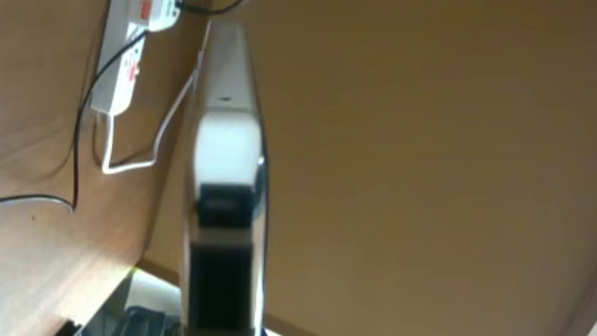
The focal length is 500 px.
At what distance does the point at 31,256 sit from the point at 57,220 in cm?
5.1

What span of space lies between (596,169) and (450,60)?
290 mm

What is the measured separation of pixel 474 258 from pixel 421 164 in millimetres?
194

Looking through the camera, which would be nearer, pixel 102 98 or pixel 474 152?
pixel 102 98

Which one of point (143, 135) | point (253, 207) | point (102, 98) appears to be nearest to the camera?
point (253, 207)

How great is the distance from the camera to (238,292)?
0.208ft

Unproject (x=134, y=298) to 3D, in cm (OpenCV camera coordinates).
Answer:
(-88.7, 70.7, 259.3)

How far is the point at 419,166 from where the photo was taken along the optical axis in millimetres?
890

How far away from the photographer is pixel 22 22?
1.143 feet

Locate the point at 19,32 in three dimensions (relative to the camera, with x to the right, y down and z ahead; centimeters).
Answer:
(-20.9, -10.2, 34.8)

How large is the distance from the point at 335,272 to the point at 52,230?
565mm

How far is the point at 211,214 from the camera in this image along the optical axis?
0.198ft

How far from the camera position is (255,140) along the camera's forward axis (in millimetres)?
65

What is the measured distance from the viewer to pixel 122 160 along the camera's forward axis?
0.67 meters

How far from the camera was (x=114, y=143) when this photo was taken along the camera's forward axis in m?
0.61

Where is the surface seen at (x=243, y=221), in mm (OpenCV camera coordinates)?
(-7, 7, 62)

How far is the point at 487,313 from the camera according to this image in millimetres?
946

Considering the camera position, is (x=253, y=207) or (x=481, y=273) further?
(x=481, y=273)

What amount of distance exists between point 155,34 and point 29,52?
287mm

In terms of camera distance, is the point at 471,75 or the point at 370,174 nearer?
the point at 471,75

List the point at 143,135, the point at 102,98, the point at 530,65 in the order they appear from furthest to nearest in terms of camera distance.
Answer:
the point at 530,65
the point at 143,135
the point at 102,98

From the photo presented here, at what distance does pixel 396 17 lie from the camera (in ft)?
2.75

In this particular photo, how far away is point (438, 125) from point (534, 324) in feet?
1.32
